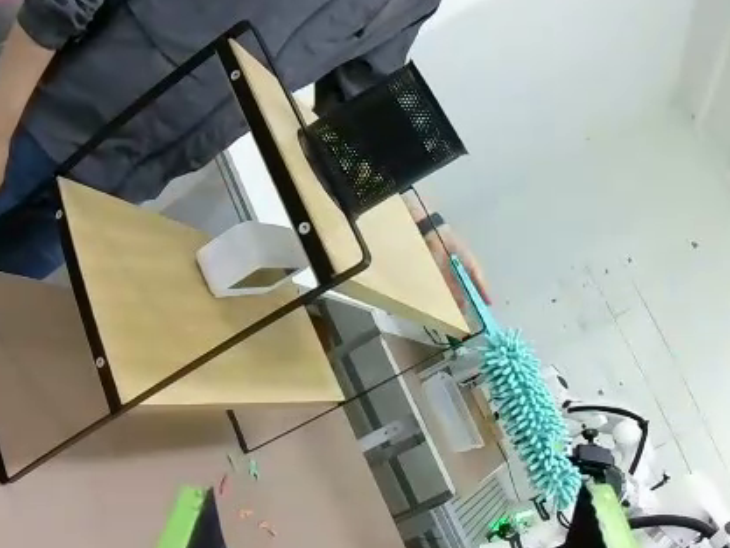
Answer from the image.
Input: Compute the depth of point (151, 293) in camera coordinates. Measure in mm. Roughly is fine.
Output: 515 mm.
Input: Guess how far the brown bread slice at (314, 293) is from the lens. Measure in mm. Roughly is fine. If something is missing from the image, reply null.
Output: null
Input: Is a shelf in the frame?
Output: Yep.
Input: what is distance of point (301, 508) to the camera
Measure in mm. Roughly is fine.
Output: 874 mm.
